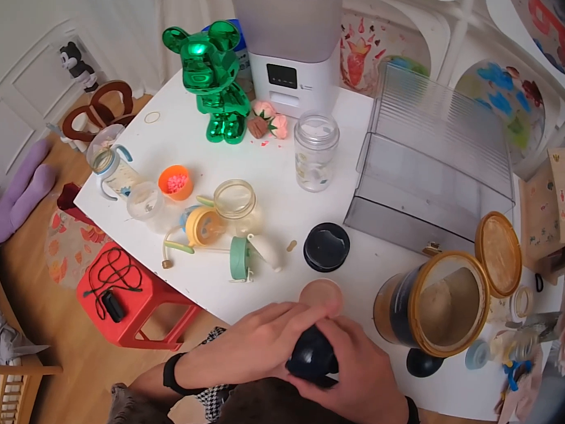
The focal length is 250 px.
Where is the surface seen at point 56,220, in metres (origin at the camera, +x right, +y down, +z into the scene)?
(-1.630, 0.079, 1.263)

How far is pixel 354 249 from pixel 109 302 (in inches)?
29.02

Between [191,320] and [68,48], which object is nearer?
[191,320]

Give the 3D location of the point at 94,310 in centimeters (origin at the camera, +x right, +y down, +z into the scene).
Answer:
(-61.7, 35.1, 61.9)

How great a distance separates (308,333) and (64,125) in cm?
132.5

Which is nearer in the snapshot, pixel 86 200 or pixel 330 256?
pixel 330 256

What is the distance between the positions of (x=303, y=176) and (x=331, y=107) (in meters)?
0.228

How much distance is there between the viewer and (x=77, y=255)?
1.167m

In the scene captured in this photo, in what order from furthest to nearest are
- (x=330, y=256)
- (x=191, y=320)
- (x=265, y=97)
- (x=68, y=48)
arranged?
1. (x=68, y=48)
2. (x=191, y=320)
3. (x=265, y=97)
4. (x=330, y=256)

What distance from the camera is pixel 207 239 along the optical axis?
410mm

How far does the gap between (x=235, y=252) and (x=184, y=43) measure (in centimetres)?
36.1

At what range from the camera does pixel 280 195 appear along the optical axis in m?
0.469

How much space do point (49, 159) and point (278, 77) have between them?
2366 millimetres

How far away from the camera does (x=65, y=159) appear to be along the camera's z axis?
1465 millimetres

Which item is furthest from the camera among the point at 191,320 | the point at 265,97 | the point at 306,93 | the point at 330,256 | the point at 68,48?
the point at 68,48

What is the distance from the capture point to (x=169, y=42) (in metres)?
0.327

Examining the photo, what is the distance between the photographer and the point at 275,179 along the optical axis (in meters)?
0.482

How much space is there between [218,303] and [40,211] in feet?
6.880

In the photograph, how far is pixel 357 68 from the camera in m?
0.646

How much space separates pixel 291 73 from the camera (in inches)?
16.32

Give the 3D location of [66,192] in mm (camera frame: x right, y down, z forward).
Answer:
(-1234, -107, 1039)

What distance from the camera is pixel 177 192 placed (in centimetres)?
45.6

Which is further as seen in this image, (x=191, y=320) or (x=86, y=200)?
(x=191, y=320)
